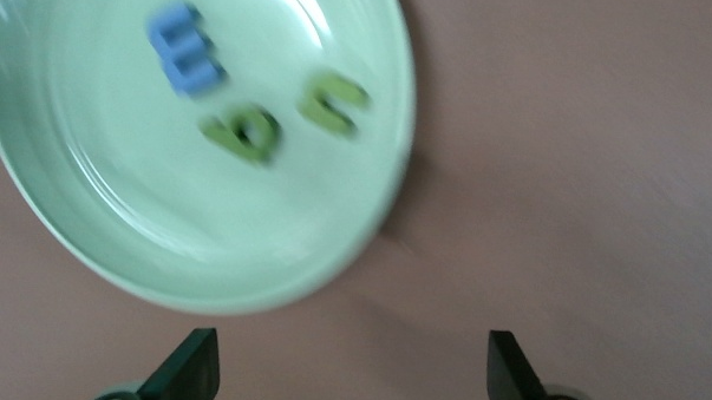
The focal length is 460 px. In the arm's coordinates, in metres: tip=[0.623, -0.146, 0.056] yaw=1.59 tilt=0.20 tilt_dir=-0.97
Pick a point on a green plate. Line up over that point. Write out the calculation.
Green plate: pixel (201, 230)
Going straight down, the gripper lands at: (381, 287)
Gap right in the picture ≈ -0.088 m
Gap up in the picture ≈ 0.028 m
Picture right, in the arm's axes = (cos(yaw), sin(yaw)) = (cos(1.59), sin(1.59)) = (-0.019, 1.000)
Picture up, in the arm's axes = (-sin(yaw), cos(yaw)) = (-1.000, -0.019)
Move = gap right · picture right + gap up · picture up = -0.088 · (-0.019, 1.000) + 0.028 · (-1.000, -0.019) = (-0.026, -0.089) m
Target = tip + move = (0.623, -0.146) + (-0.026, -0.089) = (0.597, -0.235) m
Distance to move = √((-0.026)² + (-0.089)²) = 0.093 m
Lined up before moving (within 0.02 m)? 0.093 ≥ 0.02, so no
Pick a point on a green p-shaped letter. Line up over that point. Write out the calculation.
Green p-shaped letter: pixel (250, 133)
Going straight down, the gripper lands at: (381, 287)
Gap right in the picture ≈ -0.059 m
Gap up in the picture ≈ 0.075 m
Picture right, in the arm's axes = (cos(yaw), sin(yaw)) = (cos(1.59), sin(1.59)) = (-0.019, 1.000)
Picture up, in the arm's axes = (-sin(yaw), cos(yaw)) = (-1.000, -0.019)
Move = gap right · picture right + gap up · picture up = -0.059 · (-0.019, 1.000) + 0.075 · (-1.000, -0.019) = (-0.074, -0.060) m
Target = tip + move = (0.623, -0.146) + (-0.074, -0.060) = (0.549, -0.206) m
Distance to move = √((-0.074)² + (-0.060)²) = 0.095 m
Lined up before moving (within 0.02 m)? 0.095 ≥ 0.02, so no
